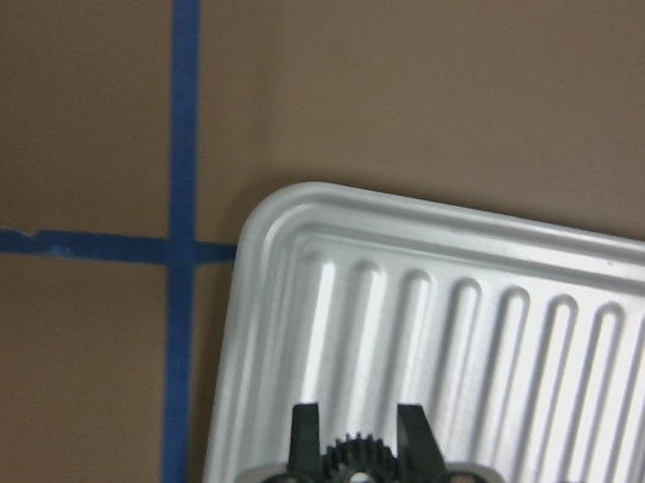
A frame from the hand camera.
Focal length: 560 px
Measured in 3D, the distance from the spot at x=359, y=6 to the spot at x=70, y=89 is 10.9 centimetres.
The z-distance from the camera to the spot at x=451, y=454 is 23.0 centimetres.
The z-distance from the camera to the spot at x=300, y=131 is 21.1 centimetres.
The spot at x=215, y=415 sits 21.5 centimetres from the camera.
In camera coordinates, the spot at x=359, y=6 has a depth of 20.7 centimetres.
The spot at x=70, y=89 has a depth from the camera of 20.1 centimetres.
In camera coordinates, the spot at x=132, y=83 has a depth of 20.3 centimetres.
